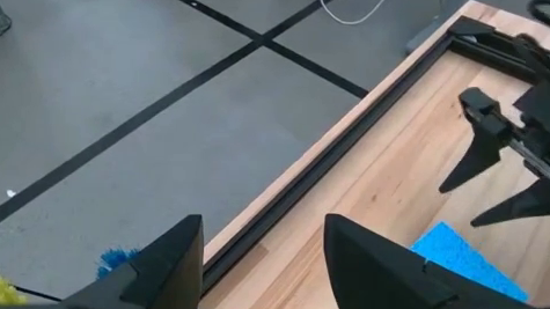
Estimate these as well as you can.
| gripper tip distance to the blue sponge near x=441, y=245 | 37 cm |
